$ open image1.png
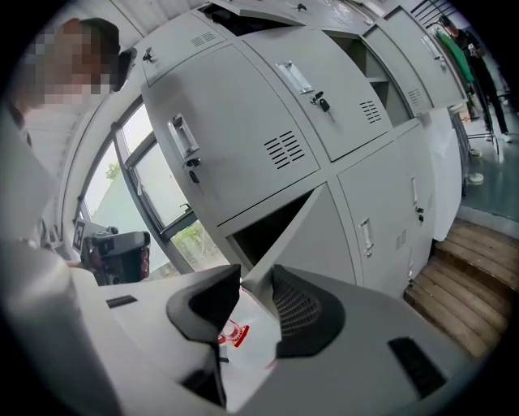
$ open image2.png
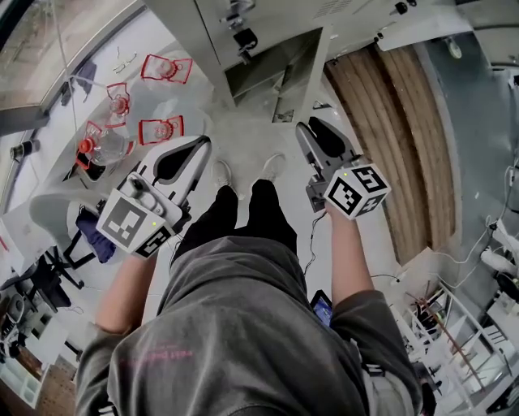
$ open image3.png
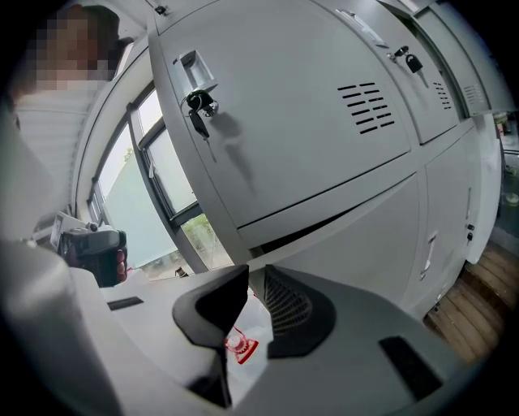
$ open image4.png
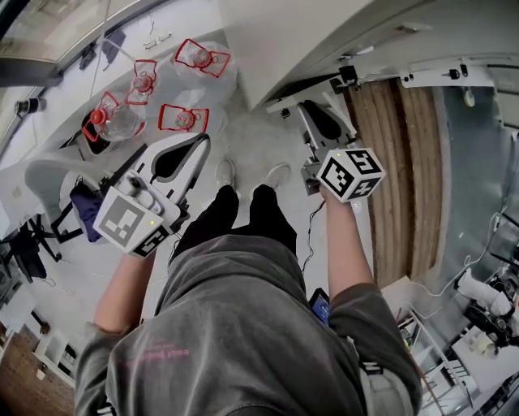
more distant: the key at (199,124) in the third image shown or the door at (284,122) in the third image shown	The door
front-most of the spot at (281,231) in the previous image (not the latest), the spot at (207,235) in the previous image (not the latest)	The spot at (281,231) in the previous image (not the latest)
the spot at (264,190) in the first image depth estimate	25.5 centimetres
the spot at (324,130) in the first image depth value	23.1 centimetres
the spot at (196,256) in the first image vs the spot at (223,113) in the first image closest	The spot at (223,113) in the first image
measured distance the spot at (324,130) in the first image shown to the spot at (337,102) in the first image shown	9.6 centimetres
